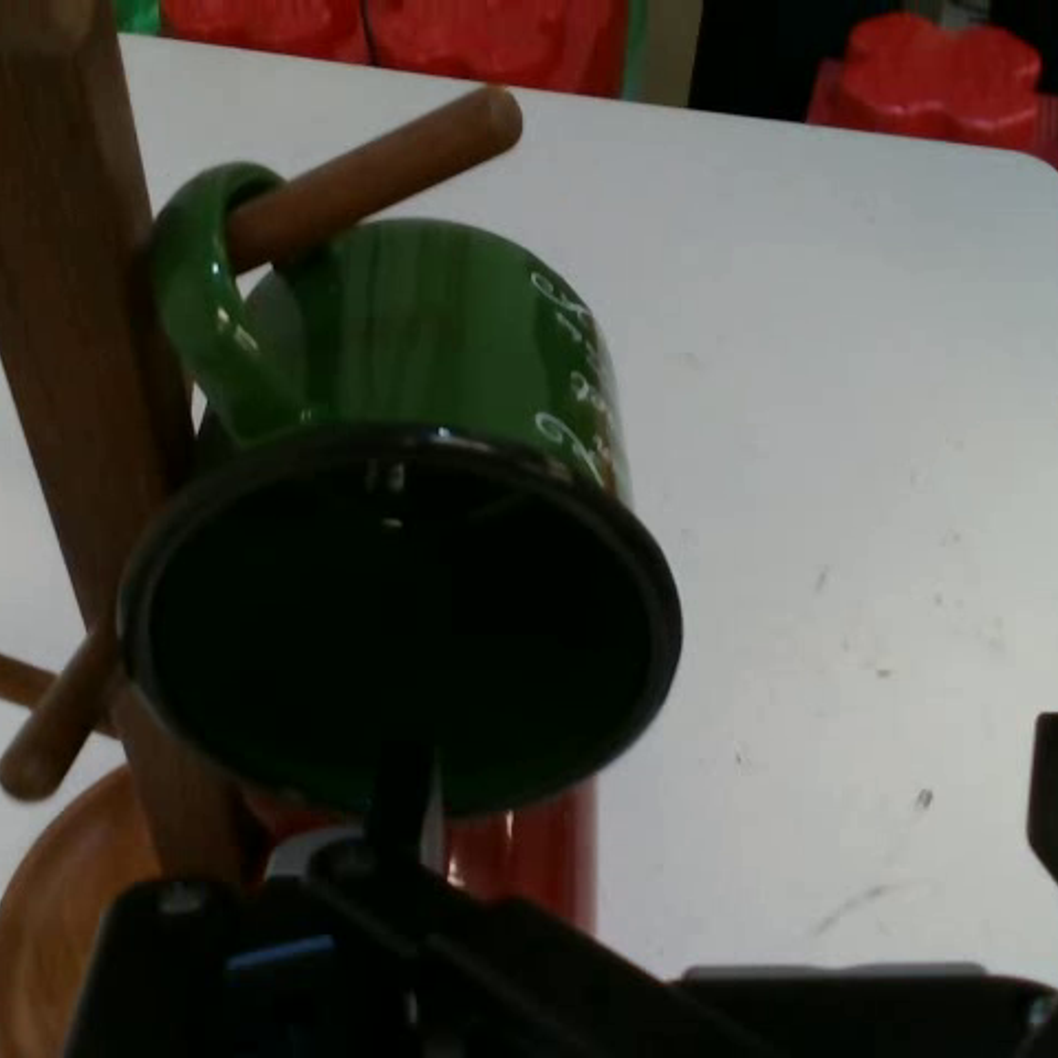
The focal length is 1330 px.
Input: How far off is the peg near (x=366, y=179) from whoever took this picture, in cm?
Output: Somewhere near 18.7 centimetres.
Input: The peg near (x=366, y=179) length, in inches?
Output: I'd say 1.8 inches.
